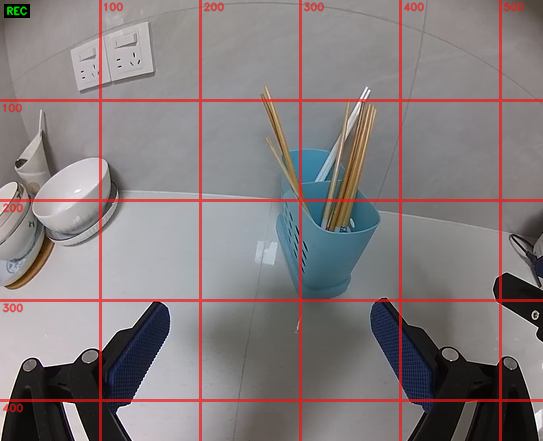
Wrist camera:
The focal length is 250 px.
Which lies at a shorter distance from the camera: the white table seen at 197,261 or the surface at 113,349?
the surface at 113,349
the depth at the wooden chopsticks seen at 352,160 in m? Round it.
approximately 0.29m
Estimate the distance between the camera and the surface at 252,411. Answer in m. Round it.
approximately 0.22m
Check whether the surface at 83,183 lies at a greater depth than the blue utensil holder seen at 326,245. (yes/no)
yes
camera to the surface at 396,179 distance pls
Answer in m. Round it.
approximately 0.40m
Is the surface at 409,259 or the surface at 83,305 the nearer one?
the surface at 83,305
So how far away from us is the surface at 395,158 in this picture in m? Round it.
approximately 0.38m
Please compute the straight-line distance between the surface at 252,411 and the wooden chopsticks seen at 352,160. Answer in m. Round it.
approximately 0.32m
